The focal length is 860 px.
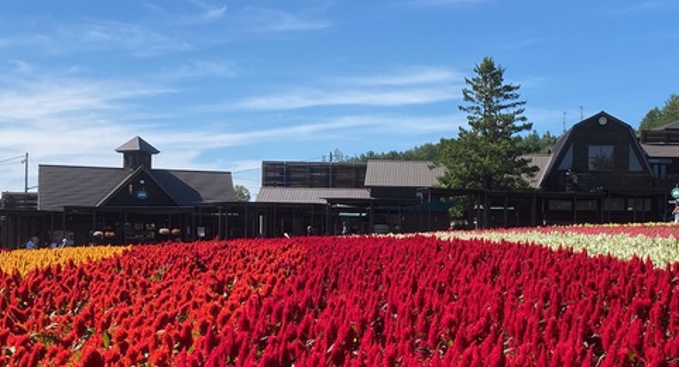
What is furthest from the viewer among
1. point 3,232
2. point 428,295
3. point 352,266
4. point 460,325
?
point 3,232

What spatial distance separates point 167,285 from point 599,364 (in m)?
6.69

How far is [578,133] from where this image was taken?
52.4 metres

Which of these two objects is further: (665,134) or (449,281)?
(665,134)

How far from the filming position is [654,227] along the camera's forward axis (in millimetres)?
26066

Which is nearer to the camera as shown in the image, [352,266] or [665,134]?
[352,266]

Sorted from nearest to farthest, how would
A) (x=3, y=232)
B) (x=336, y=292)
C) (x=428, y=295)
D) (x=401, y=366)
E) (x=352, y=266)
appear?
(x=401, y=366) → (x=428, y=295) → (x=336, y=292) → (x=352, y=266) → (x=3, y=232)

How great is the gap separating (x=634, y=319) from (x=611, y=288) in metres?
2.73

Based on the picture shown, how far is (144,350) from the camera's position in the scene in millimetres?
5243

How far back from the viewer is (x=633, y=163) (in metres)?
51.9

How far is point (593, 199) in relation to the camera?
1761 inches

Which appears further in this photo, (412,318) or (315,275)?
(315,275)

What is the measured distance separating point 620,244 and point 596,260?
7249 mm

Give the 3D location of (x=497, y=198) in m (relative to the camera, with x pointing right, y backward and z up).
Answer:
(8.53, -45.97, -0.79)

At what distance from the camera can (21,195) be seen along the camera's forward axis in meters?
66.1

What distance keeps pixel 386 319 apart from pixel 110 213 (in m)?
46.7

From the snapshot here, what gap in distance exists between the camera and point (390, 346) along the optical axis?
16.8 feet

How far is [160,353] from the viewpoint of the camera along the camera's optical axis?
490 cm

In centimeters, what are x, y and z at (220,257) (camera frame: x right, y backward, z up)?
(-188, -1422, -121)

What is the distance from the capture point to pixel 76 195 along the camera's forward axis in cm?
5834

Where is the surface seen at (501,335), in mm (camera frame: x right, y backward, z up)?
(1034, -5388, -968)

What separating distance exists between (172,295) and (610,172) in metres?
47.0

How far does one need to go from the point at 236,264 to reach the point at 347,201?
3307 cm
